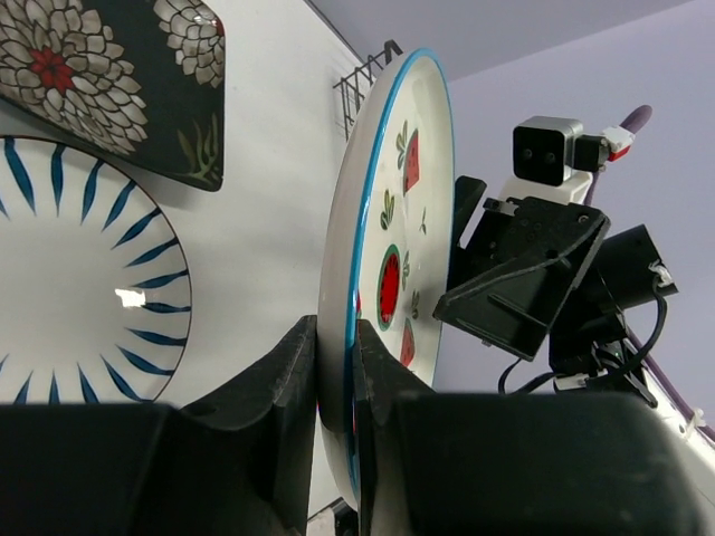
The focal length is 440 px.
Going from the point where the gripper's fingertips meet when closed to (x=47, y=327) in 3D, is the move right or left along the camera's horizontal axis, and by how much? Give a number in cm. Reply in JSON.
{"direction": "left", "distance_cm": 19.2}

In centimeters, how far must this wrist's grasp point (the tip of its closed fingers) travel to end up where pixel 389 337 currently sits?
7.8

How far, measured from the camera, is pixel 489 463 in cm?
3.1

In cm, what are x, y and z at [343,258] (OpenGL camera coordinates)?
(-0.3, 0.5, -12.2)

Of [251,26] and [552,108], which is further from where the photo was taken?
[552,108]

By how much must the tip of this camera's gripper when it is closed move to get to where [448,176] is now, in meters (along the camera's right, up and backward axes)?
(0.063, 0.076, -0.113)

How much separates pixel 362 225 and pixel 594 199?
795 millimetres

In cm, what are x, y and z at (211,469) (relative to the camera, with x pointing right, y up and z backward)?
(-1.5, -2.1, -4.6)

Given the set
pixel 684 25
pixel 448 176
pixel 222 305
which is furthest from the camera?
pixel 684 25

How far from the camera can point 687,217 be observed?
2.336ft

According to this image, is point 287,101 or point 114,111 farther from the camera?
point 287,101

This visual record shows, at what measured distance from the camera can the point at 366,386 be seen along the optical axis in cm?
8.6

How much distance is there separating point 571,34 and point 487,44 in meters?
0.152

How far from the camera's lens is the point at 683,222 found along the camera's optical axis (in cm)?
71.4

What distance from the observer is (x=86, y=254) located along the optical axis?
0.307 m

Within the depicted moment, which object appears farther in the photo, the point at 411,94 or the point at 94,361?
the point at 94,361

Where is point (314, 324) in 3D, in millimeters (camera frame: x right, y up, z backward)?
(-12, -15, -132)

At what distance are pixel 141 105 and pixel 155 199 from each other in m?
0.074

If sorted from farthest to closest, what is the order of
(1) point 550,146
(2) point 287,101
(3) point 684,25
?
(3) point 684,25 → (2) point 287,101 → (1) point 550,146

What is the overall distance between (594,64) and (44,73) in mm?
874

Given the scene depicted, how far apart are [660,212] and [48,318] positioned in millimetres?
858

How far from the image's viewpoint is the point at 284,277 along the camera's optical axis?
50.5 centimetres

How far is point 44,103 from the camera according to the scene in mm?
262

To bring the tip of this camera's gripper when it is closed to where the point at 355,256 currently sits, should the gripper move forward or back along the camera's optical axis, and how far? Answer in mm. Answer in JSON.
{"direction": "back", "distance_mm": 27}

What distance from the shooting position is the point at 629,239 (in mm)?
314

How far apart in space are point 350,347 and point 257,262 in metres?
0.364

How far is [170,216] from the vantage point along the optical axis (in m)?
0.376
